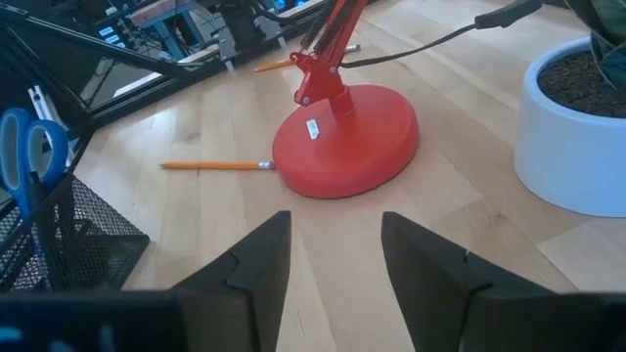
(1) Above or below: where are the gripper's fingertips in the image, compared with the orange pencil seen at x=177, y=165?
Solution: Below.
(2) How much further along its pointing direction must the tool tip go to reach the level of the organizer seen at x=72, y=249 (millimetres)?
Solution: 132
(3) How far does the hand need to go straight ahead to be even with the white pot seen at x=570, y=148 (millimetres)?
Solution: 79
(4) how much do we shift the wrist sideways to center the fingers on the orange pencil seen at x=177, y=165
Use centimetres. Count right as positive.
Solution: -18.3
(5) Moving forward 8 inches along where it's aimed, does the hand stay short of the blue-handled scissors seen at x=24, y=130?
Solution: No.
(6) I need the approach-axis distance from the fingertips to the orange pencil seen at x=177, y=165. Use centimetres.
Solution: 29.0
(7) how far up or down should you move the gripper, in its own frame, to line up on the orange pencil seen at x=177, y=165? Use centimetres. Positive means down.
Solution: 7.3
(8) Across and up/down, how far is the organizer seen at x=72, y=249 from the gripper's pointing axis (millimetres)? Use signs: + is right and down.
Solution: -213, 95
